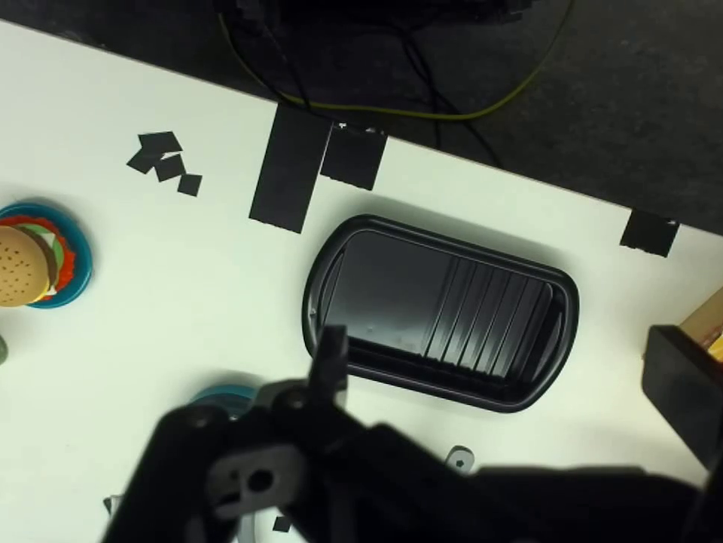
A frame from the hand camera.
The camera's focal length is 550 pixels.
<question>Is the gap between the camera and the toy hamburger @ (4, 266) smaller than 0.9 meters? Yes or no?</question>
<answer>Yes.</answer>
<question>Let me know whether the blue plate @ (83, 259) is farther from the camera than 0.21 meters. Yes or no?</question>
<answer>Yes.</answer>
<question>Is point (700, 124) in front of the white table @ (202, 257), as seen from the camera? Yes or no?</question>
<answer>No.</answer>
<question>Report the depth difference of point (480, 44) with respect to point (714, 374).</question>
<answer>1.091 meters.</answer>
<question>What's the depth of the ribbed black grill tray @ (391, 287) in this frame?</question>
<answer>0.530 meters.</answer>
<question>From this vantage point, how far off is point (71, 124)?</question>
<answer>0.492 meters.</answer>
